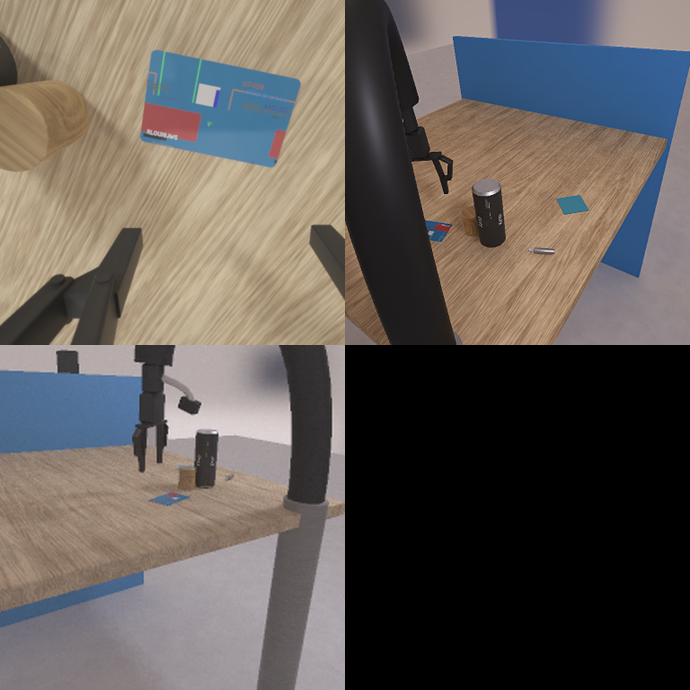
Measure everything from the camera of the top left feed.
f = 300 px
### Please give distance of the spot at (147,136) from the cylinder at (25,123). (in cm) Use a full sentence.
From the spot at (147,136) to the cylinder at (25,123) it is 6.9 cm.

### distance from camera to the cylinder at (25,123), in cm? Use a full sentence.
From the lens, the cylinder at (25,123) is about 14.3 cm away.

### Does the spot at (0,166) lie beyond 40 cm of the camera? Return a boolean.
False

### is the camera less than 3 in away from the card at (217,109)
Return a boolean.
False

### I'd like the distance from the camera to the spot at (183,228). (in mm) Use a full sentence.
The spot at (183,228) is at a depth of 209 mm.

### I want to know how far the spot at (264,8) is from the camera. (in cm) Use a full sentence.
In this image, the depth of the spot at (264,8) is roughly 15.6 cm.

